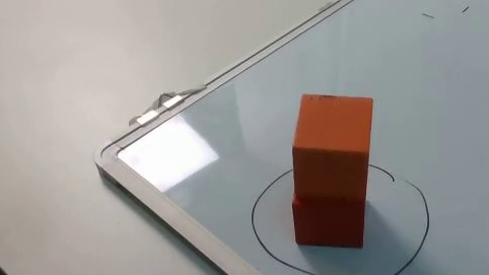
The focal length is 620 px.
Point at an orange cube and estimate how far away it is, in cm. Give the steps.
Pixel: (331, 148)
Edge pixels: (327, 197), (334, 97)
Span in the image = √((334 - 327)² + (197 - 97)²) = 100 px
Real span ≈ 6.7 cm
Distance from the camera = focal length · real span / span in the image = 620 · 6.7 / 100 = 41.5 cm
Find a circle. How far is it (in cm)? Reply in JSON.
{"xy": [396, 228], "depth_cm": 46.7}
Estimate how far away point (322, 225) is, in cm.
43.8
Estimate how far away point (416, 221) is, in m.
0.471
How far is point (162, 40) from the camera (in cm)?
64.7
